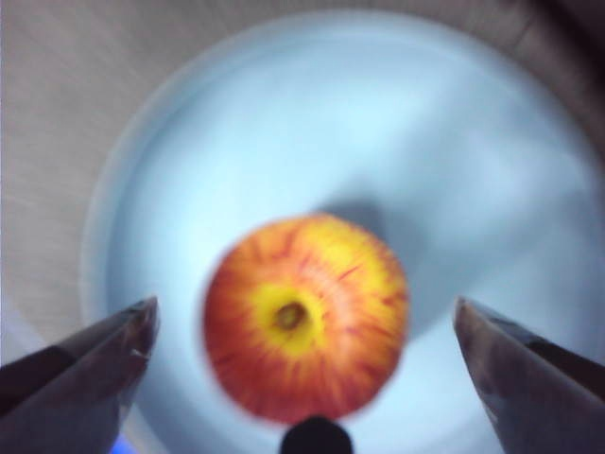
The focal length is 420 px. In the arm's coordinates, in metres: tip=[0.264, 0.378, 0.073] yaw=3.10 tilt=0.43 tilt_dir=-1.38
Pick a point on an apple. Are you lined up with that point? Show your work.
Apple: at (305, 321)
Where the gripper would land: (309, 307)
Error right in the image ≈ 0.000 m
Error up in the image ≈ -0.002 m
Image right, in the arm's axes = (cos(yaw), sin(yaw)) = (cos(3.10), sin(3.10)) = (-0.999, 0.042)
Image up, in the arm's axes = (-sin(yaw), cos(yaw)) = (-0.042, -0.999)
Move = error right × image right + error up × image up = 0.000 × (-0.999, 0.042) + (-0.002) × (-0.042, -0.999) = (0.000, 0.002) m
New position = tip + move = (0.264, 0.378) + (0.000, 0.002) = (0.264, 0.380) m
Length of the move = √(0.000² + 0.002²) = 0.002 m
Lined up (within 0.02 m)? 0.002 < 0.02, so yes
